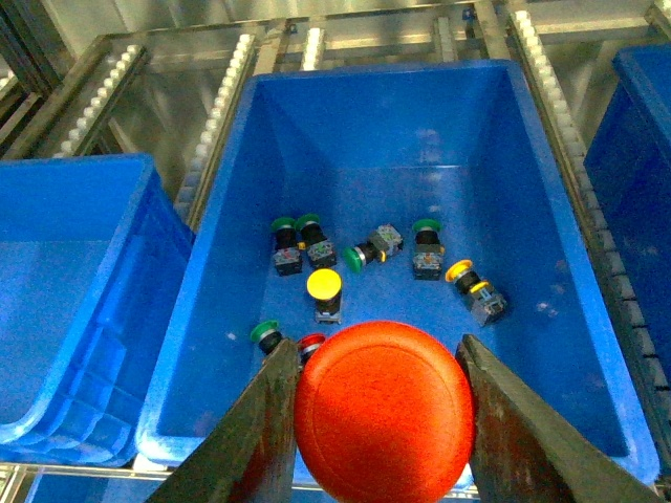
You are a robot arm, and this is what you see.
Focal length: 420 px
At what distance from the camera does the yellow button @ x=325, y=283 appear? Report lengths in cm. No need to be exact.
about 47 cm
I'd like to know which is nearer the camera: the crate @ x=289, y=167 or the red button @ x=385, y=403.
the red button
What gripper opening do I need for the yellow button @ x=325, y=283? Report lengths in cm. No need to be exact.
about 4 cm
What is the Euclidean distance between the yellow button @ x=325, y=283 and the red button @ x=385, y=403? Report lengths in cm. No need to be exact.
about 39 cm
